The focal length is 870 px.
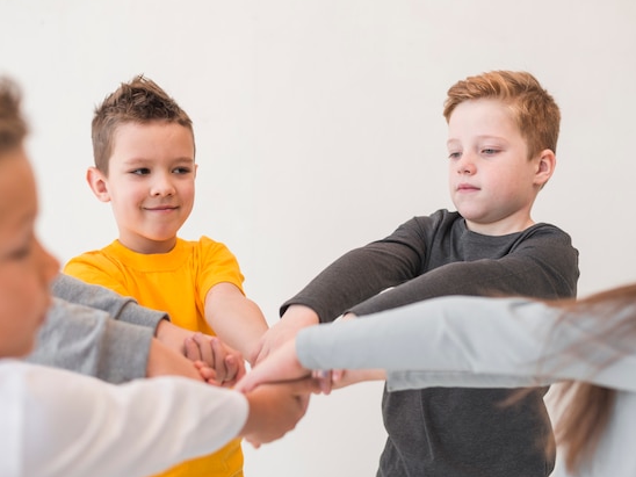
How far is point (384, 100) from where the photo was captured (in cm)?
222

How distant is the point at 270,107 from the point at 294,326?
112cm

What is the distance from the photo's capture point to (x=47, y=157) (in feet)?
8.05

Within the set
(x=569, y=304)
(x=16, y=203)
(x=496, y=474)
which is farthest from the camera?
(x=496, y=474)

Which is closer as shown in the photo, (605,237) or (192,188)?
(192,188)

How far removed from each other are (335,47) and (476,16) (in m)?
0.36

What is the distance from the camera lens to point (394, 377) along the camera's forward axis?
43.8 inches

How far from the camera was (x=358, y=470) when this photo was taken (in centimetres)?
232

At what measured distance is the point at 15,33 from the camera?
244 cm

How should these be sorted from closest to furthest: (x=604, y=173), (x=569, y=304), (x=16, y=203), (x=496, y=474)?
(x=16, y=203) < (x=569, y=304) < (x=496, y=474) < (x=604, y=173)

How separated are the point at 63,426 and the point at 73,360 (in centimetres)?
32

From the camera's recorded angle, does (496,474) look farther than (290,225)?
No

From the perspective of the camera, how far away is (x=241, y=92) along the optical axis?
91.3 inches

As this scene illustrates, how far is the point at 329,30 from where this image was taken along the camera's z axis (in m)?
2.24

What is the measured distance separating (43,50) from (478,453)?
1.69 metres

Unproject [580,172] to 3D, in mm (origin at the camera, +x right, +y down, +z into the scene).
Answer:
(646, -163, 2144)

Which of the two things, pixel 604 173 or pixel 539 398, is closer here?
pixel 539 398

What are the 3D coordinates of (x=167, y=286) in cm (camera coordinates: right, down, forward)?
(-25, 8, 148)

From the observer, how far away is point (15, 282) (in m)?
0.75

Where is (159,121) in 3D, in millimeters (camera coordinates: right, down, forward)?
(-276, -205, 1527)

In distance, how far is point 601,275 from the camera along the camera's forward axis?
2.17 meters

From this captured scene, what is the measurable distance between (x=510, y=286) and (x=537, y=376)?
12.9 inches

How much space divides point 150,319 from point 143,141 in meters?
0.42
